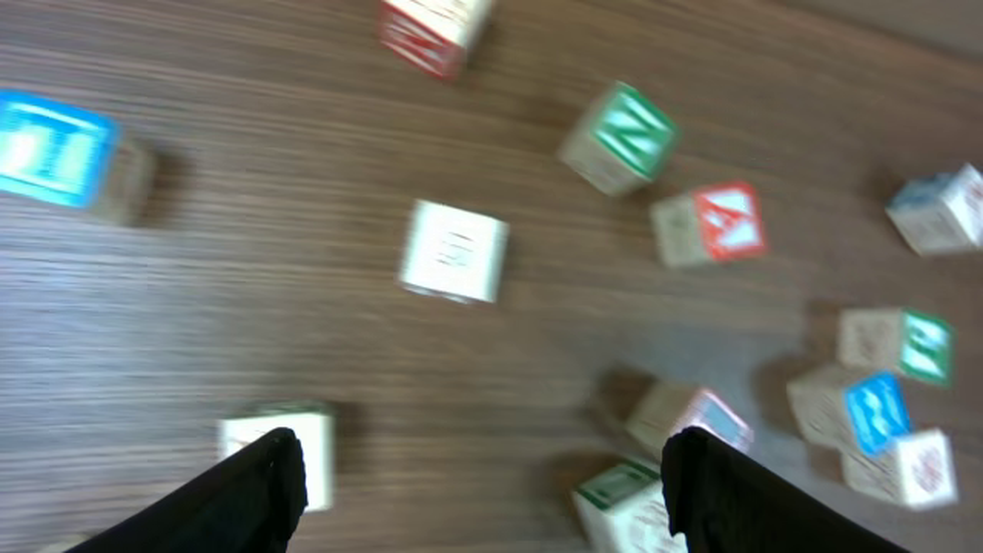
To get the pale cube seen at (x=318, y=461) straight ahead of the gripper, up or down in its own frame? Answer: It's down in the gripper's frame.
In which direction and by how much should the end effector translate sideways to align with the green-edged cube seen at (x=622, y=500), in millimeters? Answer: 50 millimeters to the right, roughly.
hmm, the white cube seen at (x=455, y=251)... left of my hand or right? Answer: The white cube seen at (x=455, y=251)? left.
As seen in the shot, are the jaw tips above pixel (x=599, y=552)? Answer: Yes.
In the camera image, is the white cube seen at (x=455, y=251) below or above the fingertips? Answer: In the camera image, the white cube seen at (x=455, y=251) is above the fingertips.
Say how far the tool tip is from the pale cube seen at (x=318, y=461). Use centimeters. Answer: I estimate 9.0 centimeters.
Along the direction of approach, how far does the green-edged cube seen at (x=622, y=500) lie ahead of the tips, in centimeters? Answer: I'd say 6.2 centimeters.
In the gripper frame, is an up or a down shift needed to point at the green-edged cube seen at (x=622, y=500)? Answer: Go down.
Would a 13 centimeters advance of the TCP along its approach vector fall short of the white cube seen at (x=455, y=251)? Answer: no
